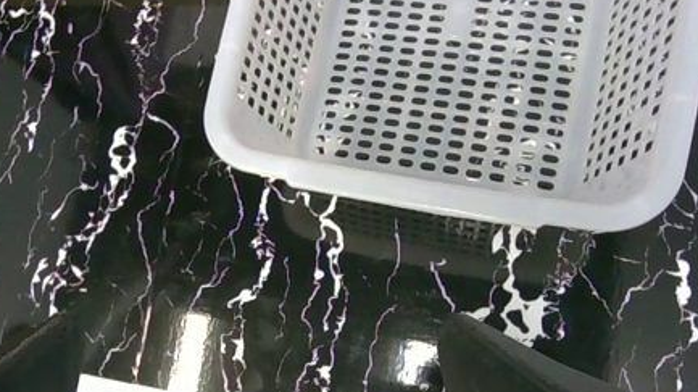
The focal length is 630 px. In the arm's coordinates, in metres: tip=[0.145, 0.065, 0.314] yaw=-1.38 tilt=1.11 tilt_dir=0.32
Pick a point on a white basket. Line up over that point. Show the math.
White basket: at (465, 34)
Going straight down, the gripper lands at: (380, 363)
Offset right in the picture ≈ 0.074 m
Offset up in the picture ≈ 0.234 m
Picture right, in the arm's axes = (cos(yaw), sin(yaw)) = (cos(-1.38), sin(-1.38)) = (0.190, -0.982)
Picture up, in the arm's axes = (-sin(yaw), cos(yaw)) = (0.982, 0.190)
Move = offset right × picture right + offset up × picture up = 0.074 × (0.190, -0.982) + 0.234 × (0.982, 0.190) = (0.244, -0.028) m
Target = tip + move = (0.145, 0.065) + (0.244, -0.028) = (0.389, 0.037) m
Distance to move = √(0.244² + (-0.028)²) = 0.246 m
Lined up before the move (within 0.02 m)? 0.246 ≥ 0.02, so no
